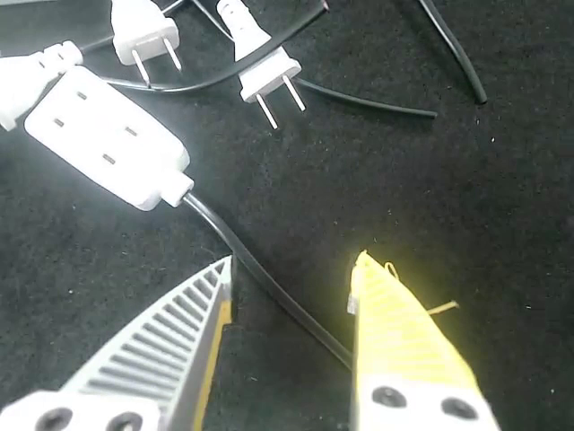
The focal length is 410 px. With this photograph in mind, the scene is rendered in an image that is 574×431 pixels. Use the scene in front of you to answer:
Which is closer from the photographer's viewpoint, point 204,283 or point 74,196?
point 204,283

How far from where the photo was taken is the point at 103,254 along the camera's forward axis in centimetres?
15.3

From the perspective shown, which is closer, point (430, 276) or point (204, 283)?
point (204, 283)

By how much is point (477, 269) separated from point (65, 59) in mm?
175

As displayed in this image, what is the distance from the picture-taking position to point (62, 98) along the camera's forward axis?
0.140m

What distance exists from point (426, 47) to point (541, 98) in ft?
0.173

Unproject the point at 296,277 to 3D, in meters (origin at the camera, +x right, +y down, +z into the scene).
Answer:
(0.008, 0.026, 0.156)

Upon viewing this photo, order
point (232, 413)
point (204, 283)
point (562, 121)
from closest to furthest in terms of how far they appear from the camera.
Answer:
point (204, 283), point (232, 413), point (562, 121)

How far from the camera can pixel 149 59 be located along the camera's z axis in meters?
0.166

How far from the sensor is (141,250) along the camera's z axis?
15.4 cm

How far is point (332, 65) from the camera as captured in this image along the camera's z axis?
169mm

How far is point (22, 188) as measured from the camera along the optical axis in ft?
0.511

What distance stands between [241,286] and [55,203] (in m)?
0.078

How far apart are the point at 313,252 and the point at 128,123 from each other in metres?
0.082

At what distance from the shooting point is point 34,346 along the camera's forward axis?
0.147 m

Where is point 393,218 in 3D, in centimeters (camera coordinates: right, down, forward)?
(4.6, 0.4, 16.2)

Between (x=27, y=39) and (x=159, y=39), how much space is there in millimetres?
58

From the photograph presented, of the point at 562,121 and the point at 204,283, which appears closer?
the point at 204,283

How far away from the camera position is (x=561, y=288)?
161 mm

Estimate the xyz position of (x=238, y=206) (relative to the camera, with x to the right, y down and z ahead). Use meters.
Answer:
(-0.015, -0.001, 0.159)

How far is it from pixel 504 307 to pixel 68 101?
0.177 m

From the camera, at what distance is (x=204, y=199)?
15.9cm

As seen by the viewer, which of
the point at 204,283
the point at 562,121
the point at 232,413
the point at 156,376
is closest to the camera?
the point at 156,376
